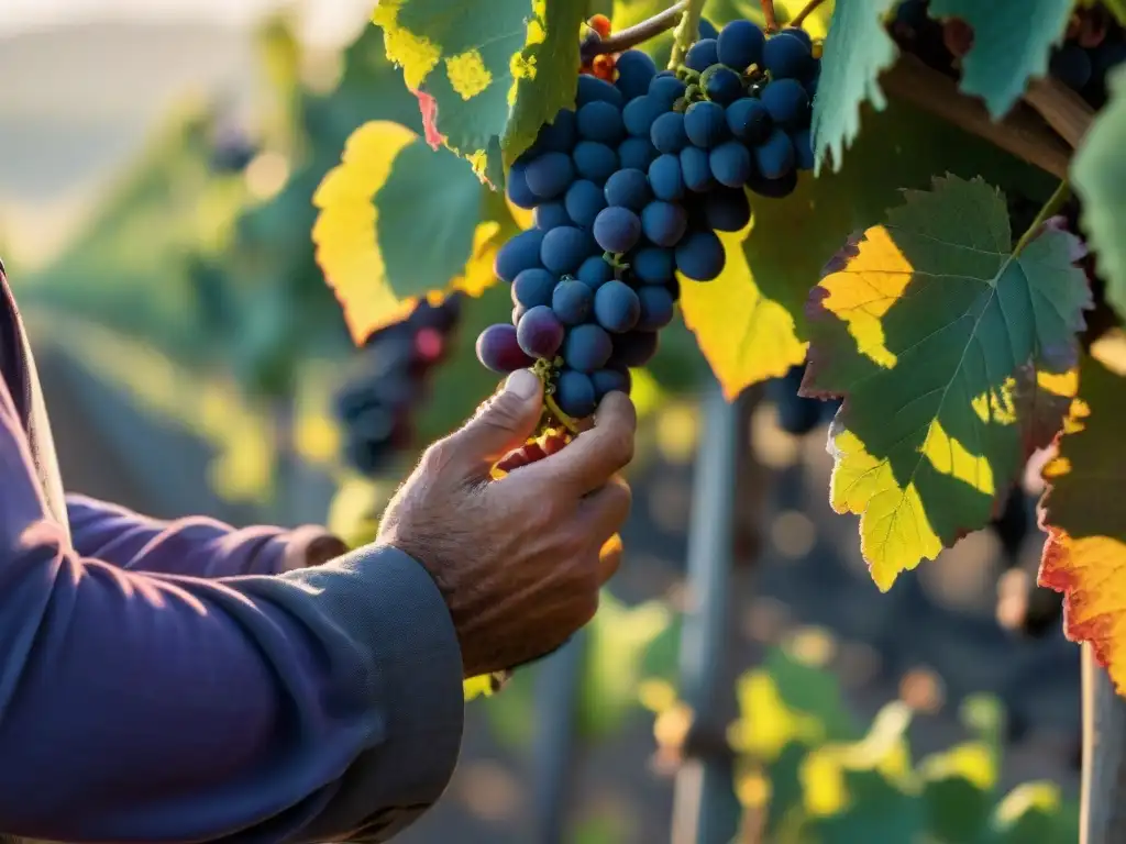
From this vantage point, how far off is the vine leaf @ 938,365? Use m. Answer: around 0.711 m
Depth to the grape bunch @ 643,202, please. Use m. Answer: around 0.777 m
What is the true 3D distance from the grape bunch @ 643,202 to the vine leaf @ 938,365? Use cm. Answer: around 14.2 cm
